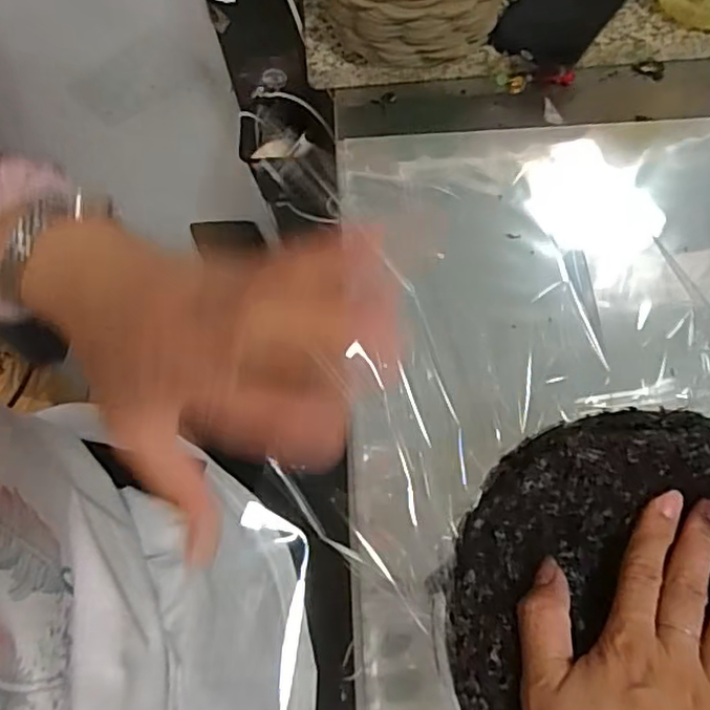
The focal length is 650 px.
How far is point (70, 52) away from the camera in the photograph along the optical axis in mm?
669

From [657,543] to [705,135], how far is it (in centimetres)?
36.9

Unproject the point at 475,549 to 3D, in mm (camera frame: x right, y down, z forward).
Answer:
(58, 88, 318)

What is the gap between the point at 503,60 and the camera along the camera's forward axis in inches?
20.94

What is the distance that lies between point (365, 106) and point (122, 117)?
0.35 meters

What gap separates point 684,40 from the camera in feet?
1.74

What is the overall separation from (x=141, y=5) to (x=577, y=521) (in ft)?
1.91

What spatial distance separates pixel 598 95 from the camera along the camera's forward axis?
549 millimetres

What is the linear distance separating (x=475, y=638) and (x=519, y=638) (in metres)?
0.03

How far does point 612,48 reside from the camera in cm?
53.6

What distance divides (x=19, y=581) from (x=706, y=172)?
0.56 metres

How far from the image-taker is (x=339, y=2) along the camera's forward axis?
48.3cm

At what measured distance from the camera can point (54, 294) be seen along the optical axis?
293mm

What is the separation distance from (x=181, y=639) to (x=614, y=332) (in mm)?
376

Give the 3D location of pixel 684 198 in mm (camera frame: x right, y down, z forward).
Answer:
(287, -139, 547)

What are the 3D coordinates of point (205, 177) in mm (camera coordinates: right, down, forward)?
(-194, -236, 830)

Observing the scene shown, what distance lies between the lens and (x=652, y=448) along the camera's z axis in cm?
32.3

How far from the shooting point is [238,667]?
399 mm
